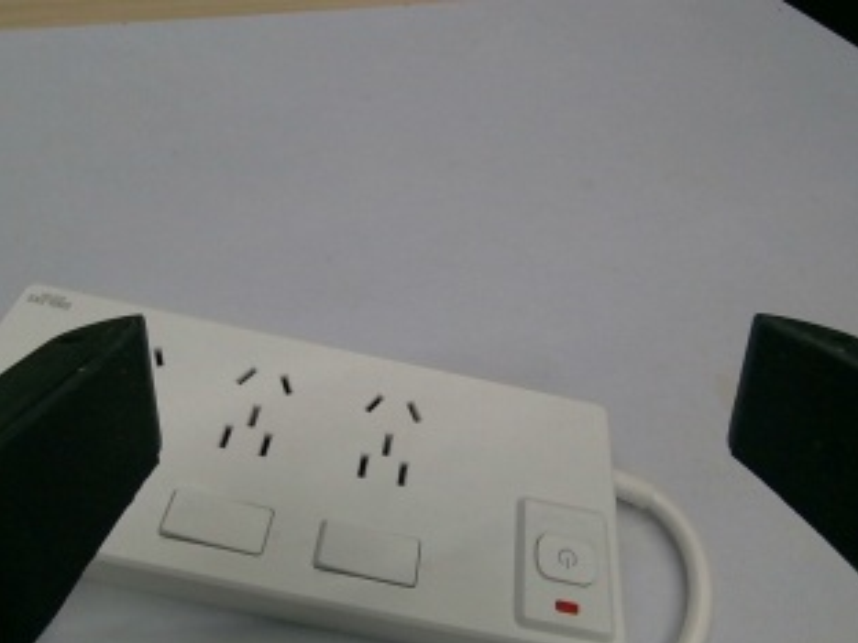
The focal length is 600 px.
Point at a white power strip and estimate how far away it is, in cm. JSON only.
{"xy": [372, 501], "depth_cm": 18.1}
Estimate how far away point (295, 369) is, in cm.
20.6
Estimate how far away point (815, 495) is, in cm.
8.2
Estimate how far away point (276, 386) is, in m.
0.201
